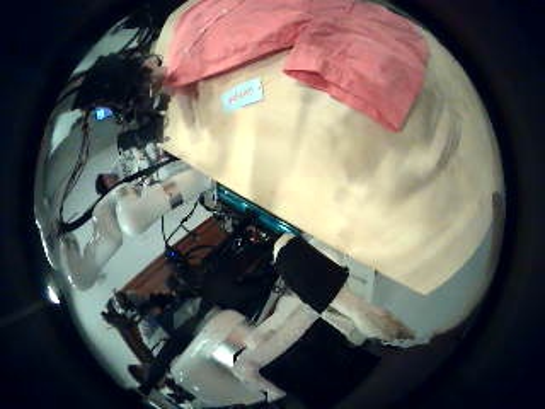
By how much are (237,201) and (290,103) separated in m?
0.331

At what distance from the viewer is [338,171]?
0.556 feet

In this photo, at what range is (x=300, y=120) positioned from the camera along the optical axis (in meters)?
0.161

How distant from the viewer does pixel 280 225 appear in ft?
1.209

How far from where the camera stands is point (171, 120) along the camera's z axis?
0.327 meters

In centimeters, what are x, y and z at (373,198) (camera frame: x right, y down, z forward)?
(15.5, -0.4, 15.6)

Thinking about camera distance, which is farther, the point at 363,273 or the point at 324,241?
the point at 363,273

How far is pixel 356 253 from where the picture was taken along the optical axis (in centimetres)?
21.3

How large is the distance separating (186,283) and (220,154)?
29.4 centimetres

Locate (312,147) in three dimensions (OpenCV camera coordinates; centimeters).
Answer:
(6.4, -7.8, 17.3)

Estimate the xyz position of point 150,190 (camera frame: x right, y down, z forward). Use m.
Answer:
(-0.340, -0.032, 0.287)

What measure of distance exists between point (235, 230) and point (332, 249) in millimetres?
256

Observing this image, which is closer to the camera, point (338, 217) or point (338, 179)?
point (338, 179)

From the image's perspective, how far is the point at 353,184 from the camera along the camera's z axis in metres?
0.165

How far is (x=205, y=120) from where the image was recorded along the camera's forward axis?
9.93 inches

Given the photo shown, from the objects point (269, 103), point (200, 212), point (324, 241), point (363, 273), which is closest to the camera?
point (269, 103)

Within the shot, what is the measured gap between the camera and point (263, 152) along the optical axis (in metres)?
0.221

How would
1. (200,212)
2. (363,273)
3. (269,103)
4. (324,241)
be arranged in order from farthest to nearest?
(200,212) > (363,273) > (324,241) > (269,103)

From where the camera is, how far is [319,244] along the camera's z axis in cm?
26.1

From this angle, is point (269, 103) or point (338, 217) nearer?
point (269, 103)

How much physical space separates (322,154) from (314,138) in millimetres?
25

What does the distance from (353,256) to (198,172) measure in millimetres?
491

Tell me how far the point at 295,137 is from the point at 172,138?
0.456m
